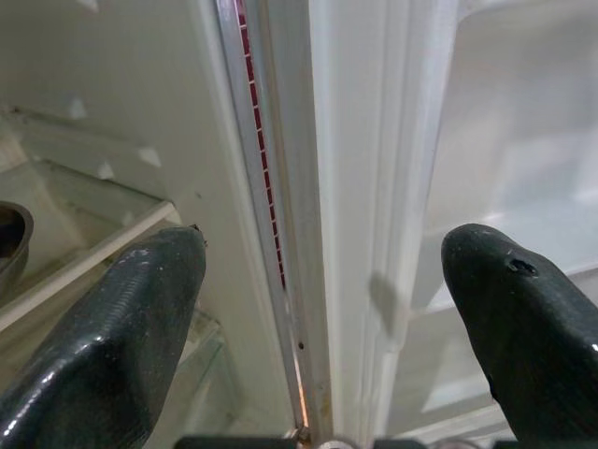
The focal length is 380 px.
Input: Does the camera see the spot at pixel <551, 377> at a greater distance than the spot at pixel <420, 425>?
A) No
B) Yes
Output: A
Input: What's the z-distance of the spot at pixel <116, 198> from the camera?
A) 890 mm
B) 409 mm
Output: B
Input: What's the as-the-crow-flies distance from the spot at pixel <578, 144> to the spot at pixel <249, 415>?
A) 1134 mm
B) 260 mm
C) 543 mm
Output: C
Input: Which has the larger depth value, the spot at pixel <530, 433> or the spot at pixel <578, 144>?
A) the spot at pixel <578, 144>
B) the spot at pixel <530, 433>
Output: A
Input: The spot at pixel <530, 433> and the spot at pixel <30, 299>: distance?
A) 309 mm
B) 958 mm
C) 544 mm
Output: A
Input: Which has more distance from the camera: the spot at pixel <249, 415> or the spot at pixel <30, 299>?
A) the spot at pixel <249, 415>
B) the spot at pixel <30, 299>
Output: A
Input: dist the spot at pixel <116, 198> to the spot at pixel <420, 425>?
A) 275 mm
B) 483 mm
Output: B
